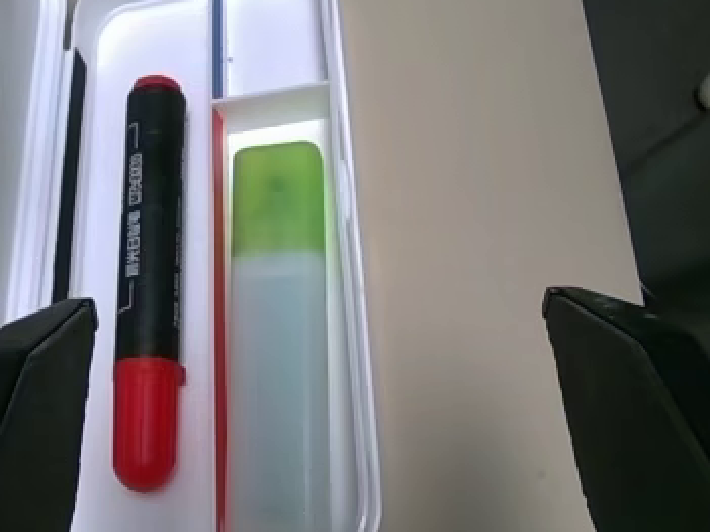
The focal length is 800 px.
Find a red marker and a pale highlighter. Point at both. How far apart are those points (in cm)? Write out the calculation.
Red marker: pixel (148, 270), depth ≈ 22.4 cm
Pale highlighter: pixel (278, 330), depth ≈ 21.8 cm
Offset across the image ≈ 4.0 cm
Depth offset = 22.4 − 21.8 = 0.6 cm
Straight-line distance = √(offset across the image² + depth offset²) = √(4.0² + 0.6²) = 4.0 cm
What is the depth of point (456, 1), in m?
0.262
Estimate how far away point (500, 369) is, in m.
0.208
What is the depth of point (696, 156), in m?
0.394
